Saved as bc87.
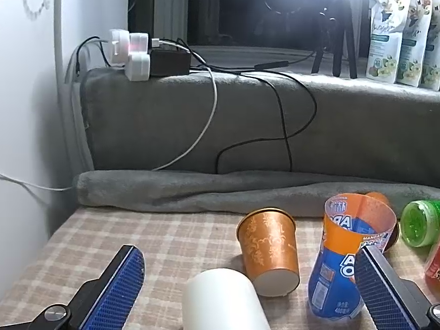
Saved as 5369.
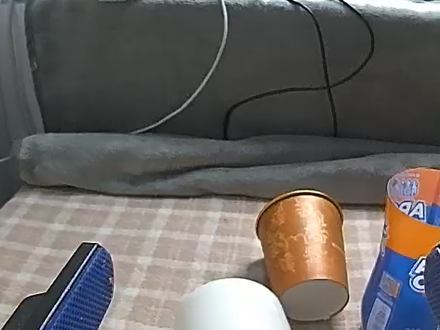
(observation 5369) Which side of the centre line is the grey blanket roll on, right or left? right
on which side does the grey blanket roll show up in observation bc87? right
